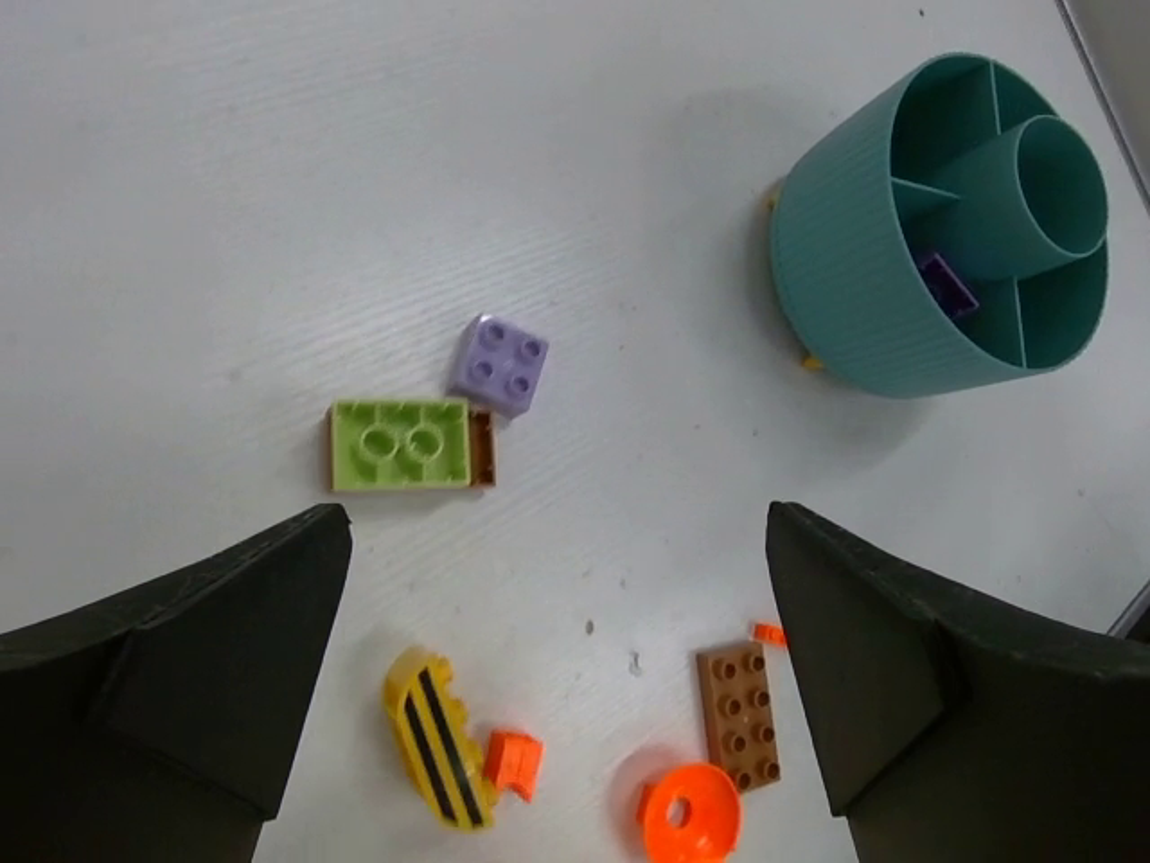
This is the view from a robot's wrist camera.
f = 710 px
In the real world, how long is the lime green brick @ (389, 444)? 47 millimeters
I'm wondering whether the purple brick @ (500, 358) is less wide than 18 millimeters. Nope
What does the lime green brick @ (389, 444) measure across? 31 millimeters
